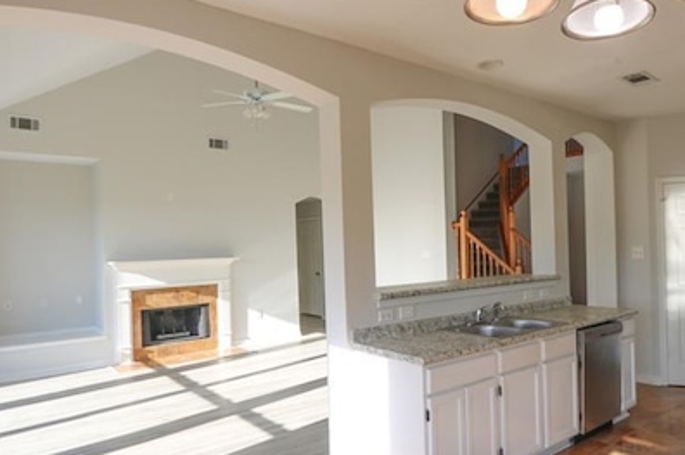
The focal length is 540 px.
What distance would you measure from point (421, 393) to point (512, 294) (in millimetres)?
1722

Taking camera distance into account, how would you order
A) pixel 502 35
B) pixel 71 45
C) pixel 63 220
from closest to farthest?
pixel 502 35 → pixel 71 45 → pixel 63 220

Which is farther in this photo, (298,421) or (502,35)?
(298,421)

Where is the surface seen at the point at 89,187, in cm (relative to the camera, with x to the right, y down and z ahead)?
(-349, -55, 794)

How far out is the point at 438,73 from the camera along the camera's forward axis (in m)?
3.78

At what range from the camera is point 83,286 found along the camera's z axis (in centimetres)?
783

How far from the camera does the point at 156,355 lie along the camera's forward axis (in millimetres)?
7586

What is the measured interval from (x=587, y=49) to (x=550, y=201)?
155 cm

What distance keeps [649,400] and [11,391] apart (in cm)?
637

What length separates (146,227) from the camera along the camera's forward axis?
765cm

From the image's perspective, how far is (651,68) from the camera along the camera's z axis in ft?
12.1

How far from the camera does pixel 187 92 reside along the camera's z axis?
7.97 m

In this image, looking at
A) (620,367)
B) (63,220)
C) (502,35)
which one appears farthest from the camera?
(63,220)

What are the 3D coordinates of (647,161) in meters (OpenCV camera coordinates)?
(3.08, -0.66, 5.20)

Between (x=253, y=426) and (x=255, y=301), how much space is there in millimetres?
4054

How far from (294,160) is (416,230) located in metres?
2.27

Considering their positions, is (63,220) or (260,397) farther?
(63,220)

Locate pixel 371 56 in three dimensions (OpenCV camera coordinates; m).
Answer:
(0.19, -1.08, 3.43)

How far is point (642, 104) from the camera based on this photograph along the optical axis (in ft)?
15.4

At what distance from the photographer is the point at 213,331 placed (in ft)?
26.6

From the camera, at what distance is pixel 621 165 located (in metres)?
5.40

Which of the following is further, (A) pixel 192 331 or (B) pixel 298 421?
(A) pixel 192 331

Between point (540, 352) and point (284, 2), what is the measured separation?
2528 millimetres
